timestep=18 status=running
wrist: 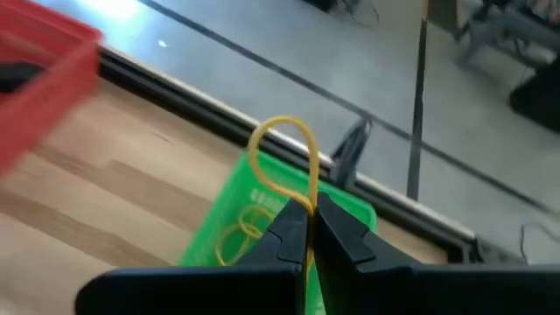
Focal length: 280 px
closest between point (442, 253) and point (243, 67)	Point (442, 253)
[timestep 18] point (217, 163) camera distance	0.27 m
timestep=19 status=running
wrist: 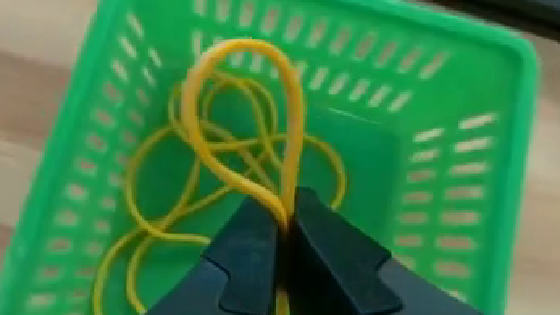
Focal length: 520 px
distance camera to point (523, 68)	0.14 m
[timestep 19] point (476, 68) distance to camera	0.15 m
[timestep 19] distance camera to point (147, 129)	0.17 m
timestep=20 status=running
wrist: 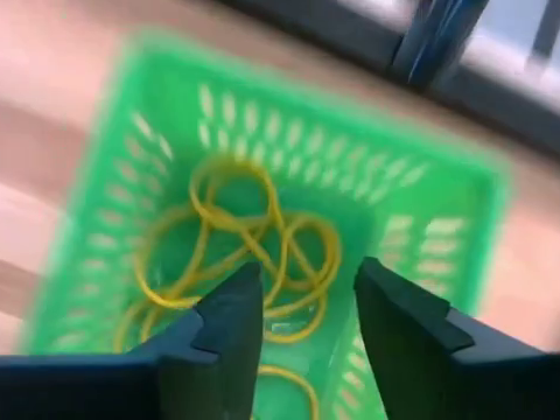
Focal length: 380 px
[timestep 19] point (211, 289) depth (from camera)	0.06 m
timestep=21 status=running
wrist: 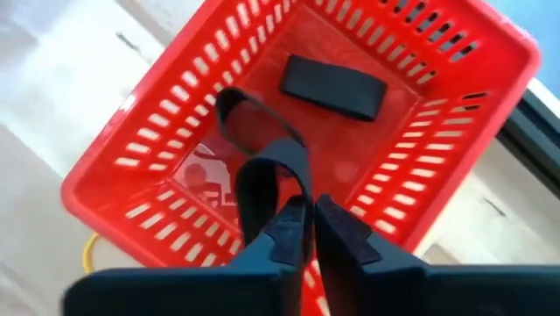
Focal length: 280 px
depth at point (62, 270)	0.15 m
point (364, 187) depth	0.15 m
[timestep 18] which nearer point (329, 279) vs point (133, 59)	Point (329, 279)
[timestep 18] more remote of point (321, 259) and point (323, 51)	Point (323, 51)
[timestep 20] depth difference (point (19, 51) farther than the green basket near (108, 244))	0.03 m
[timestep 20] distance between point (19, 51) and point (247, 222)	0.11 m
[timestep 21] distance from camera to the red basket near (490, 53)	0.12 m
